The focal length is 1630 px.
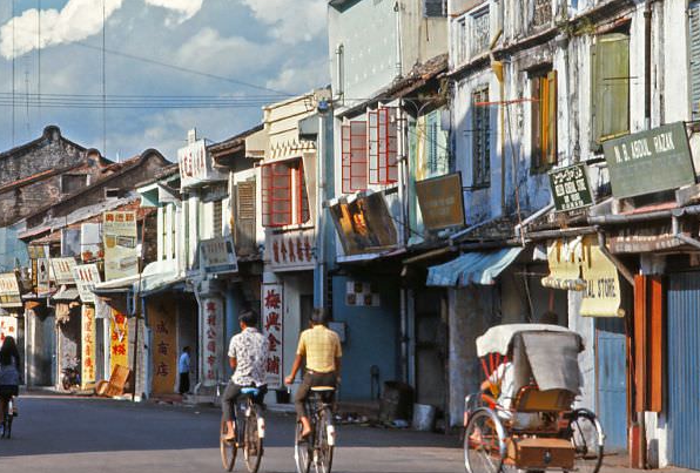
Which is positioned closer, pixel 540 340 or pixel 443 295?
pixel 540 340

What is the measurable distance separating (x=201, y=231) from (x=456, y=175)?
71.6 feet

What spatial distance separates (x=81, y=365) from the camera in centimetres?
6308

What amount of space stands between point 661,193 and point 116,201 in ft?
151

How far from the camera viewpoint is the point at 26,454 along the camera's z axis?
23608 mm

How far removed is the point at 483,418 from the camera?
17.3m

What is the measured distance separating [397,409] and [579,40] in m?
11.1

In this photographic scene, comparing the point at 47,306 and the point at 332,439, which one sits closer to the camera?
the point at 332,439

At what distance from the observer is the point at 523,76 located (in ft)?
86.6

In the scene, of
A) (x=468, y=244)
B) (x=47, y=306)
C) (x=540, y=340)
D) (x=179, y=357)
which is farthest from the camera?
(x=47, y=306)

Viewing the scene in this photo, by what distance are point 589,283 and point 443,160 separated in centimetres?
833

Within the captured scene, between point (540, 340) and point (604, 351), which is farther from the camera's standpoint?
point (604, 351)

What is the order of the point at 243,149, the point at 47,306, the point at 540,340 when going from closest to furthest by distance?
the point at 540,340
the point at 243,149
the point at 47,306

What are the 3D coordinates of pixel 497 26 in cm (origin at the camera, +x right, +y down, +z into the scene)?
(247, -353, 2739)

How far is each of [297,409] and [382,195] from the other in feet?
52.5

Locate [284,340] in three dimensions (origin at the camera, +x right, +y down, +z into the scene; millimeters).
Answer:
(-1682, 2697, 42181)

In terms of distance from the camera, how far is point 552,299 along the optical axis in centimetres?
2680

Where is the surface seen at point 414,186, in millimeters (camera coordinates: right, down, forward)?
(1270, -1002, 32398)

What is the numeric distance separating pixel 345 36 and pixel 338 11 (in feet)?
2.75

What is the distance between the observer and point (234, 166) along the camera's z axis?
151 ft

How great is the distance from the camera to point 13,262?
74.6 metres

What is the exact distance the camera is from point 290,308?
4224 cm

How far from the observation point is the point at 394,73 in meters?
34.9
